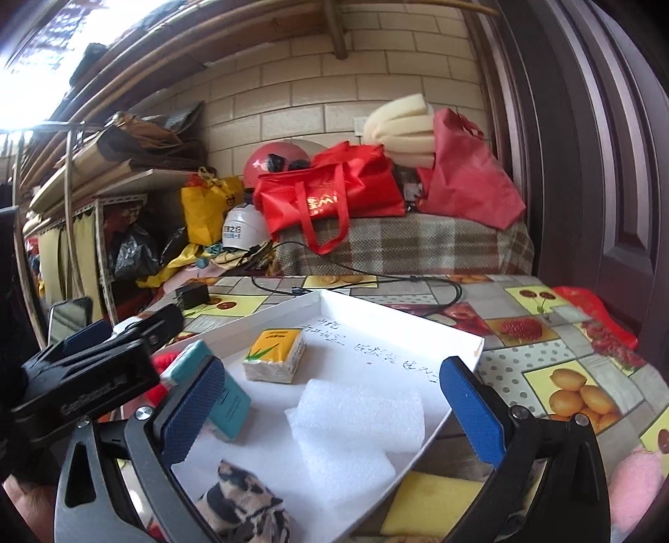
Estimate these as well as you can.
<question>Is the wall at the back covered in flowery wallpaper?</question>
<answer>No, it's pale brick.</answer>
<question>At what distance from the camera does the white tray at (460, 347) appear?</question>
<answer>It's roughly 24.2 centimeters from the lens.</answer>
<question>Identify whichever of the spot at pixel (143, 234) and the spot at pixel (239, 310) lies farther from the camera.</question>
<answer>The farther one is the spot at pixel (143, 234).</answer>
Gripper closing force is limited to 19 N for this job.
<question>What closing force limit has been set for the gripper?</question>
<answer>19 N</answer>
<question>Need depth of the spot at pixel (379, 351) from the camera.</question>
<answer>Its depth is about 29.2 centimeters.</answer>
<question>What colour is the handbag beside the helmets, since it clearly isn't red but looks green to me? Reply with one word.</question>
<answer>Red</answer>
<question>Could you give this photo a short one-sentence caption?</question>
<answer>A gripper reaches over a cluttered table holding a shallow white tray of small items.</answer>
